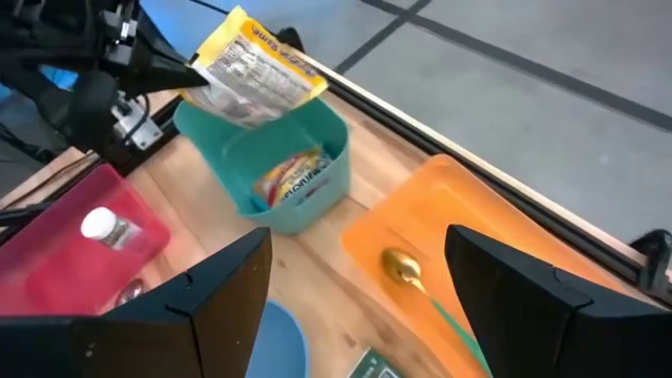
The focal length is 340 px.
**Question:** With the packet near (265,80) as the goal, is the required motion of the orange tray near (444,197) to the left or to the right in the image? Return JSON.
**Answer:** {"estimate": "left"}

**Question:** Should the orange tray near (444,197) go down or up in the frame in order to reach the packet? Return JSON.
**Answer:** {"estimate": "up"}

